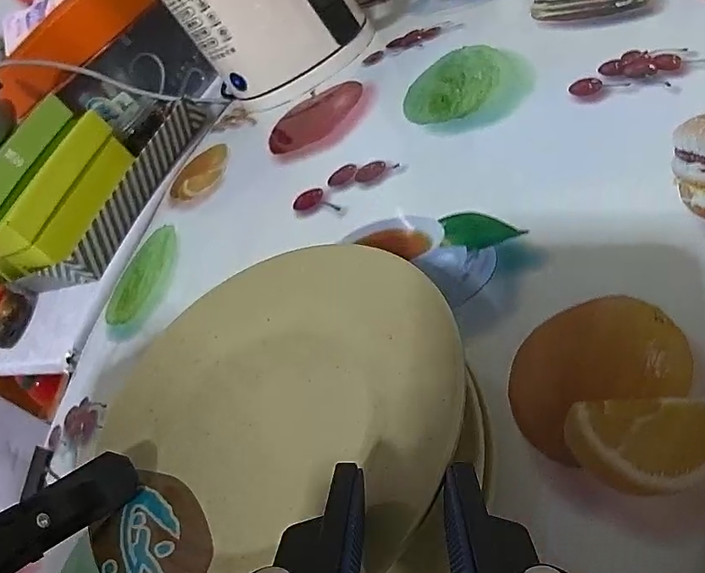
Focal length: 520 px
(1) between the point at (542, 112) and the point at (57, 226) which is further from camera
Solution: Checking the point at (542, 112) against the point at (57, 226), the farther from the camera turns out to be the point at (57, 226).
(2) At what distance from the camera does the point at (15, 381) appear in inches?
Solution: From the look of it, the point at (15, 381) is 33.5 inches from the camera.
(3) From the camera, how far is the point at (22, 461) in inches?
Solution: The z-distance from the camera to the point at (22, 461) is 36.0 inches.
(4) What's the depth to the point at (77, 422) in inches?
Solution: The camera sees the point at (77, 422) at a depth of 12.6 inches.
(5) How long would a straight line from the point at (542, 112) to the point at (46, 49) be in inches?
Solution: As the crow flies, the point at (542, 112) to the point at (46, 49) is 20.6 inches.
